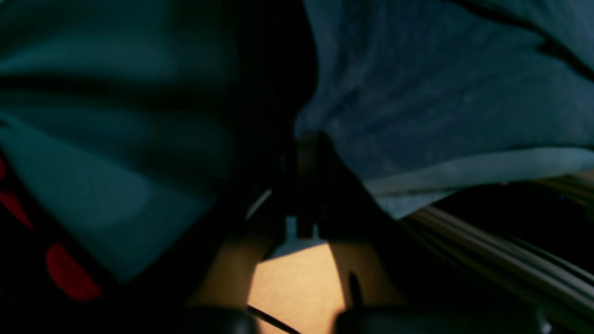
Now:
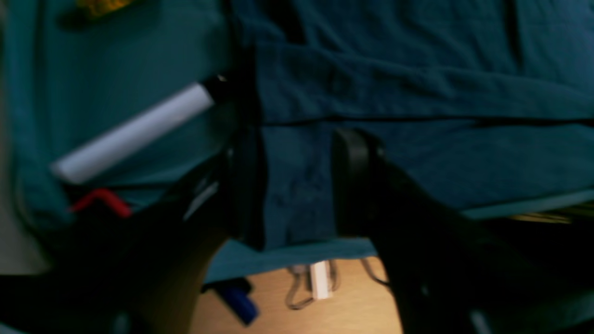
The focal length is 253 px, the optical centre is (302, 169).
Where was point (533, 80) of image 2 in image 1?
out of view
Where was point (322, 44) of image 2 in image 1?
out of view
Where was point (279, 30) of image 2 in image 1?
out of view
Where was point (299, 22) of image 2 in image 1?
out of view
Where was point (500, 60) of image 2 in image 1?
out of view
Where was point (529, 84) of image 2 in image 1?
out of view
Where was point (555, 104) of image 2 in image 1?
out of view
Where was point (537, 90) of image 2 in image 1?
out of view
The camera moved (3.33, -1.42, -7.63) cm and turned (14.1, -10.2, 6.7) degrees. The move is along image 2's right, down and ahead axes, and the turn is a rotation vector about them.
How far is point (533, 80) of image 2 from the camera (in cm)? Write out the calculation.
Match in image 1: out of view, so can't triangulate
Depth by eye ≈ 25.6 cm
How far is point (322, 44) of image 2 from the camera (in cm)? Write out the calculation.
Match in image 1: out of view, so can't triangulate
Depth by eye ≈ 19.9 cm
